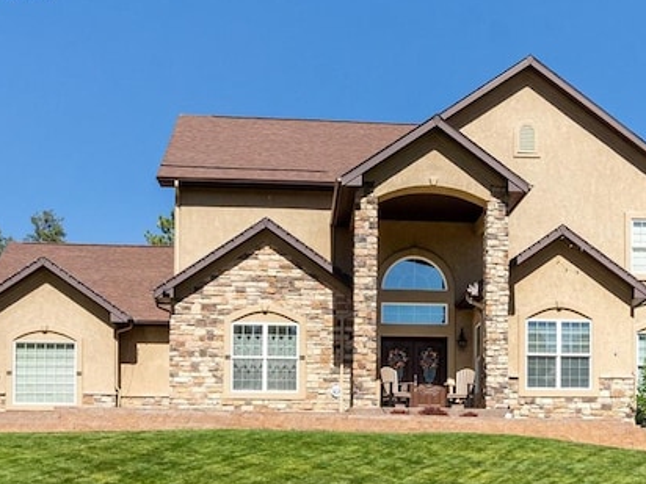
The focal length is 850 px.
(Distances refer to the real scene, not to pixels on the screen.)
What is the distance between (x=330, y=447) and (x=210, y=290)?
6894 millimetres

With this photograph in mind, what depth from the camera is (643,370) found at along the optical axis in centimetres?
2265

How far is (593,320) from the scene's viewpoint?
2101 centimetres

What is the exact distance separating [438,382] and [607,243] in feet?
20.5

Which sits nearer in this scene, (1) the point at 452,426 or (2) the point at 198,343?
(1) the point at 452,426

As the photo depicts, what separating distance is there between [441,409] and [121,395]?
9098mm

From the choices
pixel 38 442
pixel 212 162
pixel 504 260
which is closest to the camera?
pixel 38 442

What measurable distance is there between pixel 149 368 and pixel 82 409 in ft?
16.8

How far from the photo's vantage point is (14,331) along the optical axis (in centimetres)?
2261

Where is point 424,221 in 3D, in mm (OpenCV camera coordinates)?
(2791, -562, 23256)

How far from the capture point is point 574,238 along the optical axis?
2076 centimetres

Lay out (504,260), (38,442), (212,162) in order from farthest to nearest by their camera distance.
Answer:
(212,162) → (504,260) → (38,442)

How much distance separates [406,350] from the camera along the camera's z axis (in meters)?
23.1

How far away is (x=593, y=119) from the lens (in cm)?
2381

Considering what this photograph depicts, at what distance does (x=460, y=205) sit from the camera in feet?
71.7

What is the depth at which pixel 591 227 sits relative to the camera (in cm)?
2366

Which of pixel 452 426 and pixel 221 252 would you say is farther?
pixel 221 252

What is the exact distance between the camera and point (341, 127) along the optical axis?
92.8 ft

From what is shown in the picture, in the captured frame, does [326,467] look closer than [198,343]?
Yes

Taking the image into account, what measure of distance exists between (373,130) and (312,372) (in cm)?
1005

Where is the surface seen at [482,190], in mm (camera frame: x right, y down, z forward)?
(3843, -1250, 20328)

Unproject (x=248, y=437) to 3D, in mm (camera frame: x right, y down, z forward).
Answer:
(-1419, 3735, 16050)

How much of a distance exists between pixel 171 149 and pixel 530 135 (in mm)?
10493
